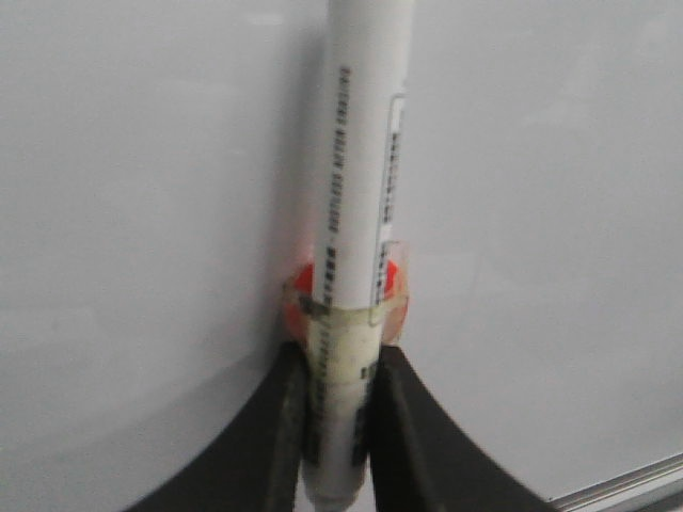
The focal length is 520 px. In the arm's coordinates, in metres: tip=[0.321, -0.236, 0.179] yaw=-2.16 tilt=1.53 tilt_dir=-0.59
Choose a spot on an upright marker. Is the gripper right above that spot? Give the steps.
Upright marker: pixel (358, 193)
Where the gripper would land: (340, 384)
Error right in the image ~ -0.001 m
Error up in the image ~ -0.010 m (measured in the arm's xy plane; from this camera angle, the point appears above the landing spot)
Image right, in the arm's axes = (cos(yaw), sin(yaw)) = (cos(-2.16), sin(-2.16)) = (-0.556, -0.831)
Image up, in the arm's axes = (-sin(yaw), cos(yaw)) = (0.831, -0.556)
Move = error right * image right + error up * image up = -0.001 * (-0.556, -0.831) + (-0.010) * (0.831, -0.556) = (-0.008, 0.006) m
Goal = tip + move = (0.321, -0.236) + (-0.008, 0.006) = (0.313, -0.230) m
Length of the move = sqrt((-0.008)**2 + 0.006**2) = 0.010 m
Lined up (within 0.02 m)? 0.010 < 0.02, so yes
